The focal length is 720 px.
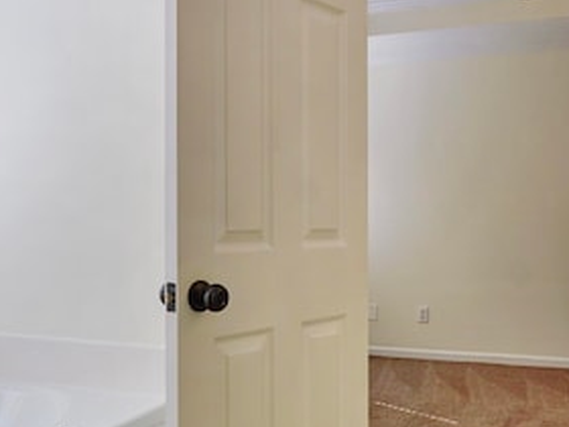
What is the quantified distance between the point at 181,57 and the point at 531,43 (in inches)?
169

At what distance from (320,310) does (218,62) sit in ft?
2.22

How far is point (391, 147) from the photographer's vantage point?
5706 millimetres

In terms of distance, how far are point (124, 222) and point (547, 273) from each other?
382cm

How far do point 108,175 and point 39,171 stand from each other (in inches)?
11.2

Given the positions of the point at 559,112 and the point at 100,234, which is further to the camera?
the point at 559,112

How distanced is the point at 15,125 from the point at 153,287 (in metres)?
0.79

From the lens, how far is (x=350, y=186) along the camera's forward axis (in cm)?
195

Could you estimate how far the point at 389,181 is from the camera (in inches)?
225

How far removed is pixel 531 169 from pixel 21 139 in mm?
3932

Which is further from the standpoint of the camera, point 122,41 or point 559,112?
point 559,112

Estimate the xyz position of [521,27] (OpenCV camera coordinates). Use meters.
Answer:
(1.58, -1.24, 4.94)

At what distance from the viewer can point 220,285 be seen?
1.55m

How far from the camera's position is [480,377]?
4.98m

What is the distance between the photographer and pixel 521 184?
537cm

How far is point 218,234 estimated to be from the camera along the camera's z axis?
1575 millimetres

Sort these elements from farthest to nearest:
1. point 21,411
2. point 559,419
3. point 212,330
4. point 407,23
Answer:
point 407,23, point 559,419, point 21,411, point 212,330

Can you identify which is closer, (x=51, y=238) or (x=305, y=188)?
(x=305, y=188)

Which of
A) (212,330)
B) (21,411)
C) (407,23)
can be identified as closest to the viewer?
(212,330)

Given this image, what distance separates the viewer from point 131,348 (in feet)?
7.65

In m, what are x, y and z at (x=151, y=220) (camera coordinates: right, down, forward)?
(-0.44, 0.02, 2.32)

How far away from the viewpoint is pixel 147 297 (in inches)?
91.8

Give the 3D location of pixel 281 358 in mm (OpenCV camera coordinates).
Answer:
(-9, 351, 1723)
